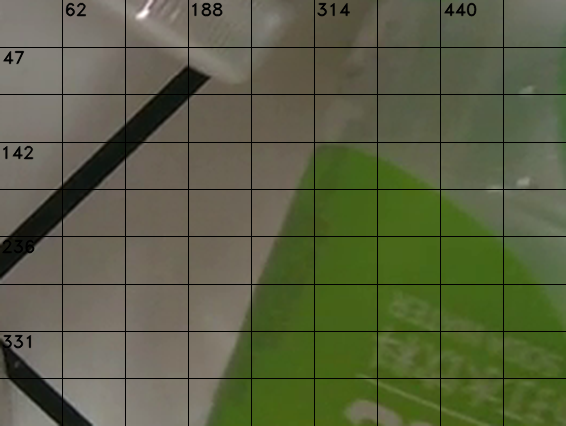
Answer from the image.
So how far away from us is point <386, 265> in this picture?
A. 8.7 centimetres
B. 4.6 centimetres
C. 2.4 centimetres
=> A
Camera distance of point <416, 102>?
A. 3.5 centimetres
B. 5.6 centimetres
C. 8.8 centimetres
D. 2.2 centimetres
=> C
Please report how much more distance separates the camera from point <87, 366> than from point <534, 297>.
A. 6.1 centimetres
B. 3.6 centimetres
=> A
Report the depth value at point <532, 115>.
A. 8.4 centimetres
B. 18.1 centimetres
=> A
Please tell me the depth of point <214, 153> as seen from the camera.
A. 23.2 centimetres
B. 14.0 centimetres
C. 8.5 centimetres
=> B
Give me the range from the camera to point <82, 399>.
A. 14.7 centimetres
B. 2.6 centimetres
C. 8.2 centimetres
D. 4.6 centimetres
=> A
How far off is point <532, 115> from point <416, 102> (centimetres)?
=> 1.2 centimetres
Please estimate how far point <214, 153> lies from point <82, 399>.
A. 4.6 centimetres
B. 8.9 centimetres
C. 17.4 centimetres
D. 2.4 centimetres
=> A
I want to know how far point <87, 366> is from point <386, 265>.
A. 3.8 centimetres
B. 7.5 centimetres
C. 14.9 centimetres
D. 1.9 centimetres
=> B
